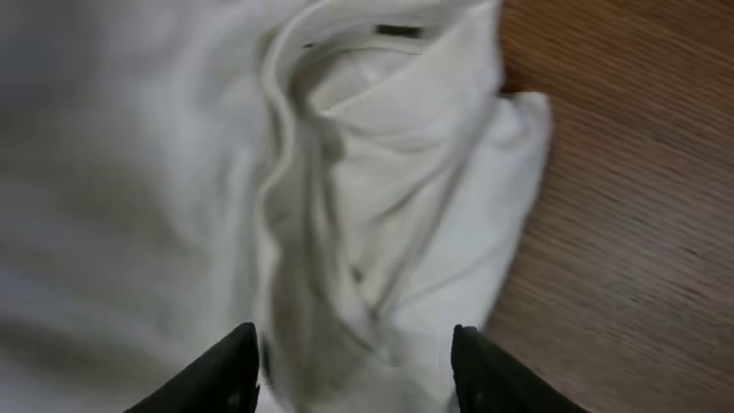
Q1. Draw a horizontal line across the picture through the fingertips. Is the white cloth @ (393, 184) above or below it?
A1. In the picture, the white cloth @ (393, 184) is above the fingertips.

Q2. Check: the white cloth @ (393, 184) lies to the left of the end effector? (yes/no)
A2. No

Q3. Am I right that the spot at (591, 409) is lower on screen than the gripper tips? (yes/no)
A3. Yes.

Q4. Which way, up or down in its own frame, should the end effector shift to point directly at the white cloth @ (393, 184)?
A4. Shift up.

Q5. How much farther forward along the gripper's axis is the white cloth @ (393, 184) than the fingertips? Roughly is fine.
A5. Estimated 6 cm.

